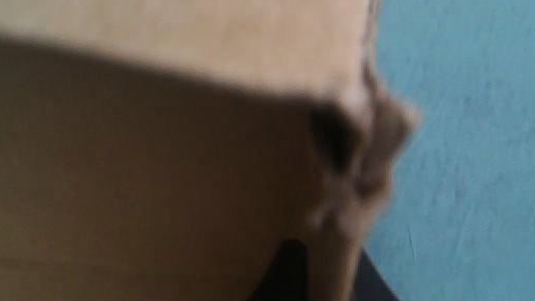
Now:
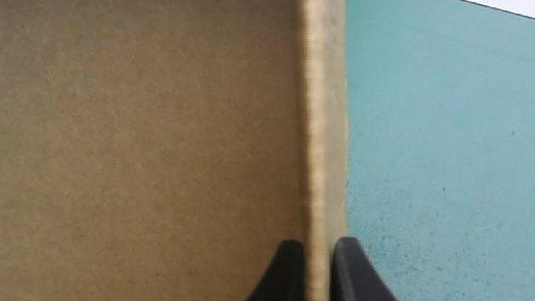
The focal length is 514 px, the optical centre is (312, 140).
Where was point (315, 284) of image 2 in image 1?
moved
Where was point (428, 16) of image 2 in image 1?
out of view
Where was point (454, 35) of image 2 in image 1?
out of view
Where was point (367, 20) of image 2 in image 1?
out of view
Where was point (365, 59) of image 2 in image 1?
out of view
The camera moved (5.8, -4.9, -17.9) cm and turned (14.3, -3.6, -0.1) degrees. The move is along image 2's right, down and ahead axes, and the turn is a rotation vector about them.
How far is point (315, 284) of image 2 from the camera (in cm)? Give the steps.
In image 1: it moved, so can't triangulate
Depth by eye ~ 9.6 cm
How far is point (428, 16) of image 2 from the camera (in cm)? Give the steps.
In image 1: out of view, so can't triangulate
Depth by eye ~ 54.4 cm
